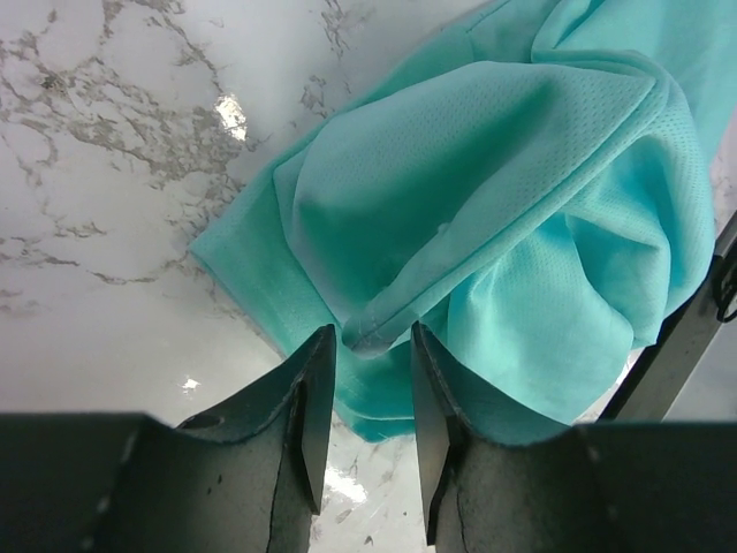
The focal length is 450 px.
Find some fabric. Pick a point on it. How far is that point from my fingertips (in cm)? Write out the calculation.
Where the fingertips would meet: pixel (370, 334), depth ≈ 14.9 cm
Fabric: pixel (510, 196), depth ≈ 11.2 cm
Forward = object depth - fingertip depth = 11.2 - 14.9 = -3.7 cm
Right of the fingertips ≈ 3.5 cm
Down from the fingertips ≈ -3.9 cm
Distance = sqrt(forward^2 + right^2 + down^2) = sqrt((-3.7)^2 + 3.5^2 + (-3.9)^2) = 6.4 cm
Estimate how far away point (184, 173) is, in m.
0.144
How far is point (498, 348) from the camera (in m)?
0.171
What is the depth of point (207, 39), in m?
0.137
